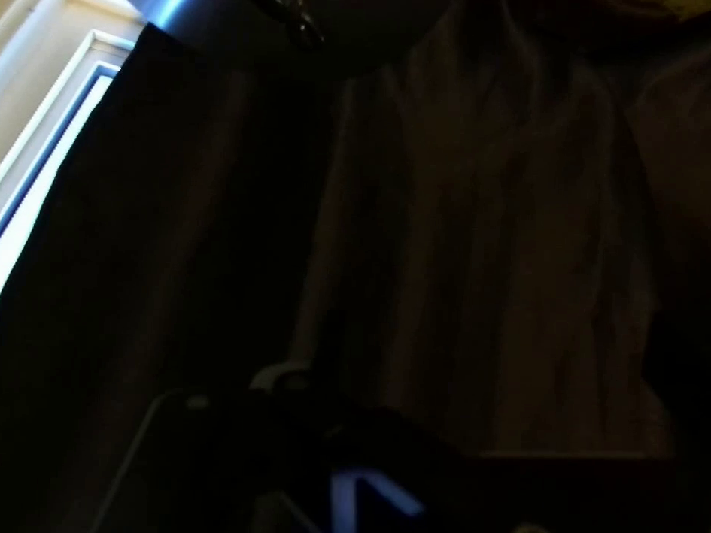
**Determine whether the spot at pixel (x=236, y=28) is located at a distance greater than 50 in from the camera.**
no

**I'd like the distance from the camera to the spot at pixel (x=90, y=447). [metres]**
0.391 m

